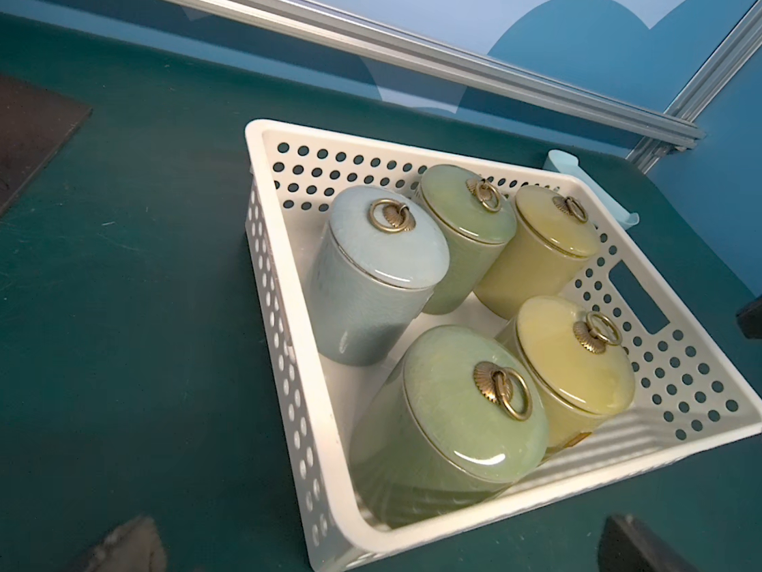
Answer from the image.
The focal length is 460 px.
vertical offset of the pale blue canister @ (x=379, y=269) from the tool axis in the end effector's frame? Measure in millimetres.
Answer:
26 millimetres down.
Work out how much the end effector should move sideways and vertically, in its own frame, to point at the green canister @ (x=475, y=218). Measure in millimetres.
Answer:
62 millimetres to the right and 26 millimetres down.
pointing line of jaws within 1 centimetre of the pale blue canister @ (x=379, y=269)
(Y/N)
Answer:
N.
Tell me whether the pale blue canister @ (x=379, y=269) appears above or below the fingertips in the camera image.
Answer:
Above.
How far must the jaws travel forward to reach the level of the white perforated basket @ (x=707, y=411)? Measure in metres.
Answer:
0.201 metres.
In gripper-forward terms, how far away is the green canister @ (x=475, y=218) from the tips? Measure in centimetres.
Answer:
22.4 centimetres.
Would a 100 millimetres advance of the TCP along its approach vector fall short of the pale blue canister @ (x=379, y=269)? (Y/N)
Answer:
Y.
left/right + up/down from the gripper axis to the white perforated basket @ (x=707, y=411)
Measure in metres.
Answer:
0.247 metres to the right and 0.163 metres down.
